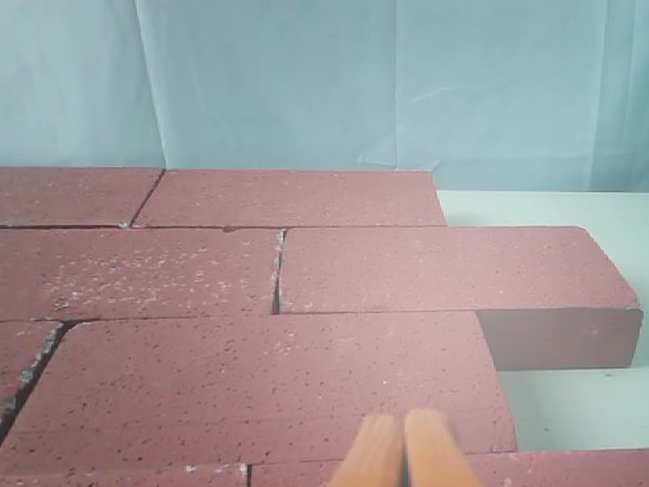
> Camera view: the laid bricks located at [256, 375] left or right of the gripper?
left
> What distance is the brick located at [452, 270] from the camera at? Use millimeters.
449 millimeters
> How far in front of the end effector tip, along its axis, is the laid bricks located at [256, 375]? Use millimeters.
206 millimeters
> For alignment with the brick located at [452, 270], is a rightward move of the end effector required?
yes
